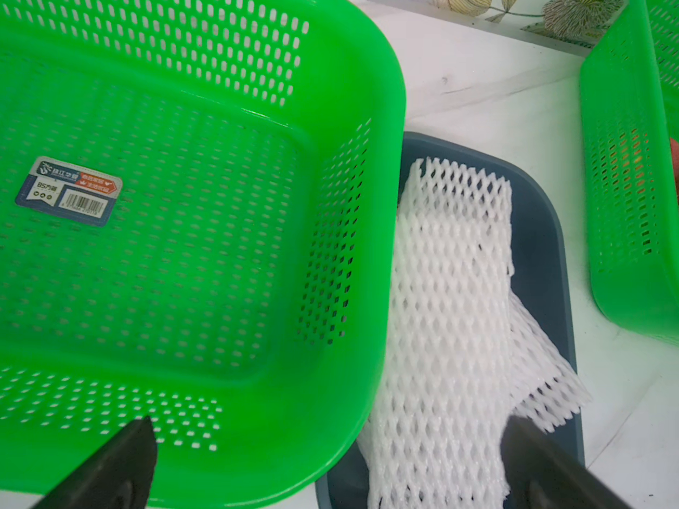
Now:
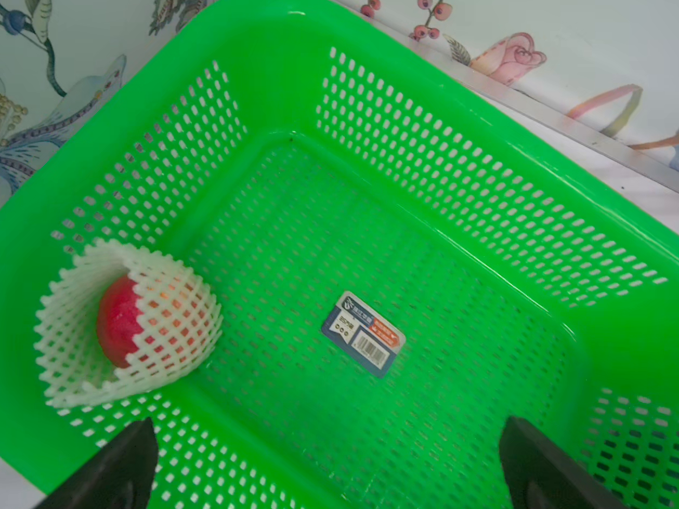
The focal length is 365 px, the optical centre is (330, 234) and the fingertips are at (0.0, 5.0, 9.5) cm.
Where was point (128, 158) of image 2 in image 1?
out of view
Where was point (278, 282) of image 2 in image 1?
out of view
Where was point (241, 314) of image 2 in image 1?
out of view
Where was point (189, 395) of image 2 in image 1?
out of view
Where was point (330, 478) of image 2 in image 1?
[79, 339]
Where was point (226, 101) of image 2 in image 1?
out of view
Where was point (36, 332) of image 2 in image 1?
out of view
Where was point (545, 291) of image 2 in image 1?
[256, 98]
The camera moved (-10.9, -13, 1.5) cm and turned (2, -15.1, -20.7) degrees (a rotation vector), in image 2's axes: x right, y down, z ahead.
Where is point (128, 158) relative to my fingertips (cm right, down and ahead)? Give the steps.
Match in image 1: out of view, so can't triangulate
Estimated depth ≈ 19.8 cm
Right of the camera ≈ -11.0 cm
Down from the camera ≈ -3.9 cm
From the fingertips = (right, down, depth) - fingertips = (-11.0, -3.9, 19.8) - (0.0, 5.0, 9.5) = (-11.0, -8.9, 10.3) cm
If I closed now, would that point be between the fingertips? no
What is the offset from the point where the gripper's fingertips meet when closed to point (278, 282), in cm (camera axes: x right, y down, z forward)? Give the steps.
Match in image 1: out of view, so can't triangulate
Estimated depth ≈ 26.4 cm
Right of the camera ≈ -3.8 cm
Down from the camera ≈ 3.3 cm
From the fingertips = (right, down, depth) - fingertips = (-3.8, 3.3, 26.4) - (0.0, 5.0, 9.5) = (-3.8, -1.7, 16.9) cm
If I closed now, would that point be between the fingertips? no
